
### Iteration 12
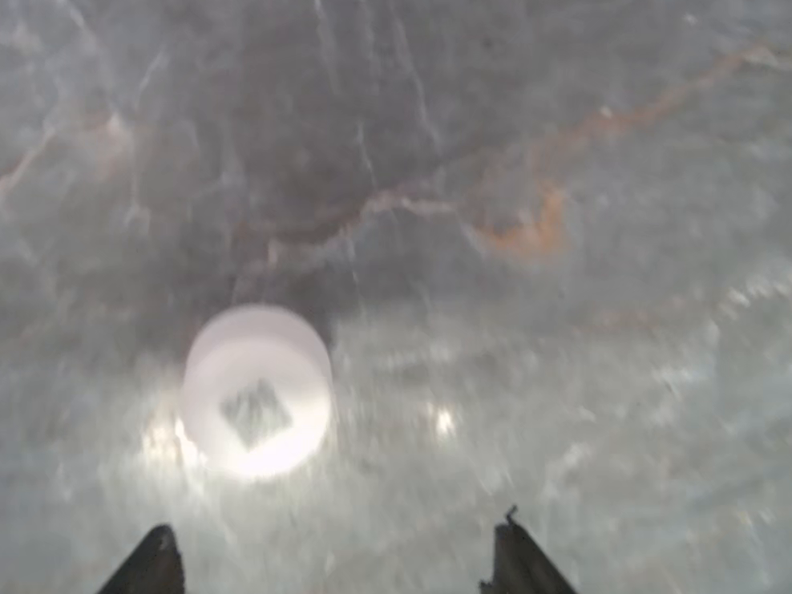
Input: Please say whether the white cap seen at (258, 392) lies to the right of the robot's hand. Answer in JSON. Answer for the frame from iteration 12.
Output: {"estimate": false}

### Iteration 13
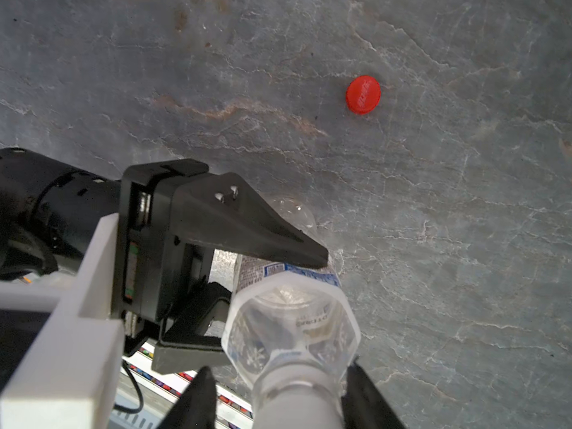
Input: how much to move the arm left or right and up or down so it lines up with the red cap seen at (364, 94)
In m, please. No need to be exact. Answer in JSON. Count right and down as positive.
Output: {"right_m": 0.07, "down_m": -0.08}
